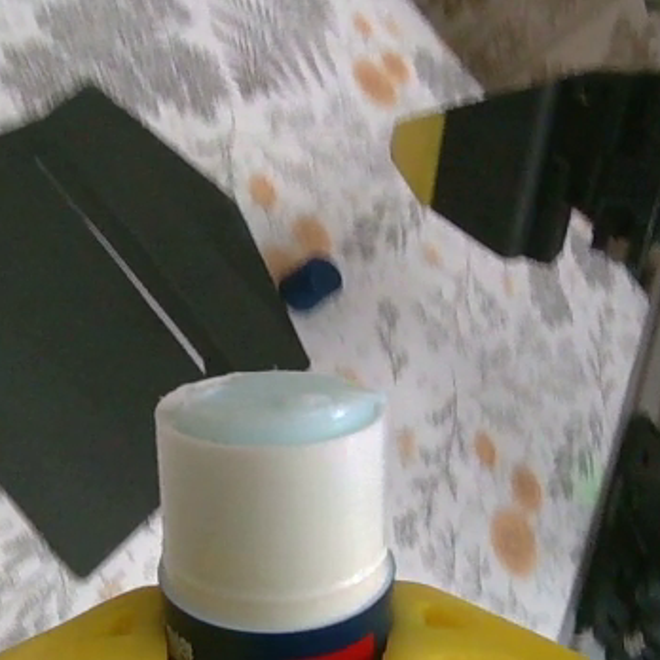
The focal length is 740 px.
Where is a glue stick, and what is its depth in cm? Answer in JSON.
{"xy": [275, 569], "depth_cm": 7.2}
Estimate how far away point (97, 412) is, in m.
0.305
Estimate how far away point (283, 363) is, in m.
0.374
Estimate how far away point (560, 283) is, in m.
0.581
